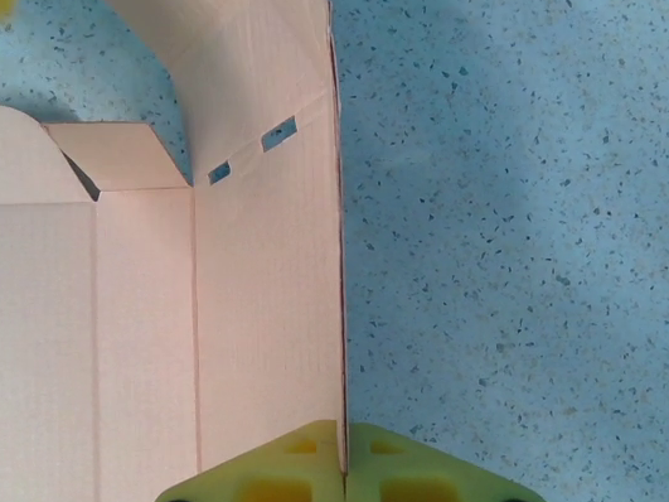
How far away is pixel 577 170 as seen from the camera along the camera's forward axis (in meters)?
0.24

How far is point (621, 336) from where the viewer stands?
0.23 meters

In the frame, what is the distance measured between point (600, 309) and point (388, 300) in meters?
0.10

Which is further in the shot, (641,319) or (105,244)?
(641,319)

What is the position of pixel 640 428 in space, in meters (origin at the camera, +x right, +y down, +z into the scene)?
(0.142, 0.082, 0.223)

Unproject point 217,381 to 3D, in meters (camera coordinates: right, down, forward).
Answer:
(-0.042, 0.047, 0.177)

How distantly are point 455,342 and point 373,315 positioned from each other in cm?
3.9

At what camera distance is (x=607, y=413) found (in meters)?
0.22

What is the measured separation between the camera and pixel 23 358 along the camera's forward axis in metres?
0.19

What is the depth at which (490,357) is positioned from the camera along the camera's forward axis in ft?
0.72

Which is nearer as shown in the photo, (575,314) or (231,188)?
(231,188)

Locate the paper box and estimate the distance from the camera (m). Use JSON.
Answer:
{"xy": [122, 334], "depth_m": 0.198}

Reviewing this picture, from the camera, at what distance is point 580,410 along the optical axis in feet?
0.72

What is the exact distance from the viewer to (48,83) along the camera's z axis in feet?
0.69

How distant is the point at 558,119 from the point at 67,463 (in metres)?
0.26

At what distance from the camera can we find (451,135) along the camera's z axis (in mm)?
230

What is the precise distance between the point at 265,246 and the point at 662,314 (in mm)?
201
